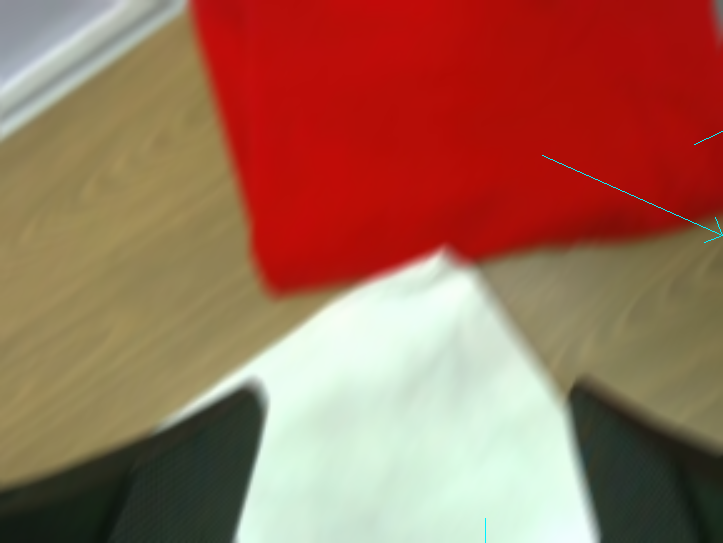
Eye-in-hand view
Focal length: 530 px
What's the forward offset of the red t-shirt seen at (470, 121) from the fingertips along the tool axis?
16.3 cm
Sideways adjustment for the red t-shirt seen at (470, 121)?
Right: 2.6 cm
